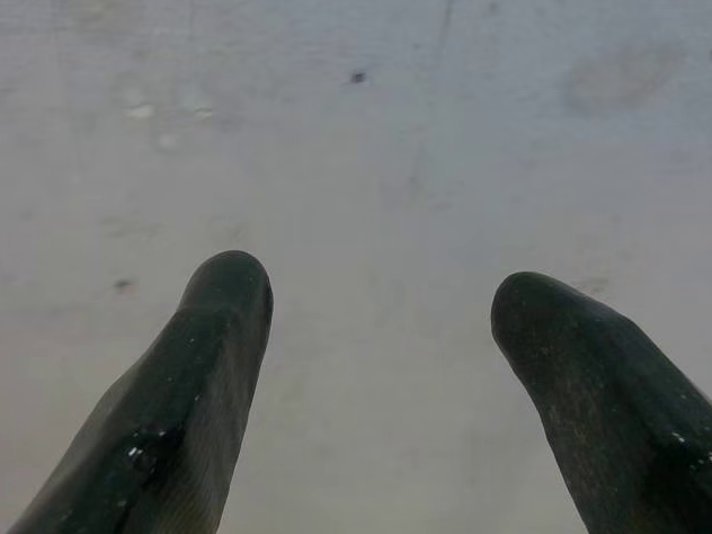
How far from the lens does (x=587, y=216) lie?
0.338m

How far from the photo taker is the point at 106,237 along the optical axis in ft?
1.146

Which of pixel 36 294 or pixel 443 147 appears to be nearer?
pixel 443 147

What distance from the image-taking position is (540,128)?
304 millimetres

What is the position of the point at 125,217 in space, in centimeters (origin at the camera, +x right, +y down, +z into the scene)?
(-17.1, -3.6, 34.1)

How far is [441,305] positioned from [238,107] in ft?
0.710

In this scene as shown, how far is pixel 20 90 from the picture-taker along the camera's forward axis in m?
0.294

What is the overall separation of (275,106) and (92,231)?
0.568 ft

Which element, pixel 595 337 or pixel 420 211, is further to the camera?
pixel 420 211

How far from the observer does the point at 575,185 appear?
325 mm

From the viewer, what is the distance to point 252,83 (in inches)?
11.45

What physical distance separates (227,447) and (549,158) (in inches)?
12.01

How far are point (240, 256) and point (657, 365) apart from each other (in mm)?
80

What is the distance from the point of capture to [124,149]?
1.028 ft

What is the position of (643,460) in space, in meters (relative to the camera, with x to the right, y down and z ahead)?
(0.038, 0.025, 0.059)

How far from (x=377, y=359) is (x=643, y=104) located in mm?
278

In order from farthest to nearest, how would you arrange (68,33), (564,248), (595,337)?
1. (564,248)
2. (68,33)
3. (595,337)

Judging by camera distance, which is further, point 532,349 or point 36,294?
point 36,294

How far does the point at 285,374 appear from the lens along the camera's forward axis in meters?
0.419

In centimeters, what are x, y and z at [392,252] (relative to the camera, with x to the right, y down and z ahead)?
(2.8, -1.1, 35.4)

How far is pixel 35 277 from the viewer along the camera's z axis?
14.53 inches

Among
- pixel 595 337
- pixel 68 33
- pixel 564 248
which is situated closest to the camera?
pixel 595 337

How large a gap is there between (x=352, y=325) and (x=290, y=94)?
19.1 cm
